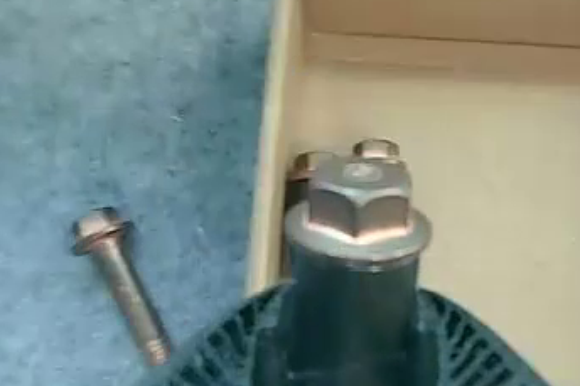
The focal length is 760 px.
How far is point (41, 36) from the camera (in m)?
0.272
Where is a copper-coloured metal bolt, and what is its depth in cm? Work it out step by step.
Pixel: (100, 230)
Edge pixels: (86, 214), (164, 330)
Apparent size = sqrt((164 - 86)^2 + (330 - 214)^2) = 140 px
Actual size: about 4.4 cm
Depth = focal length * actual size / apparent size = 760 * 4.4 / 140 = 23.9 cm
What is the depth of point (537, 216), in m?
0.269
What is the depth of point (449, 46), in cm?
28.4
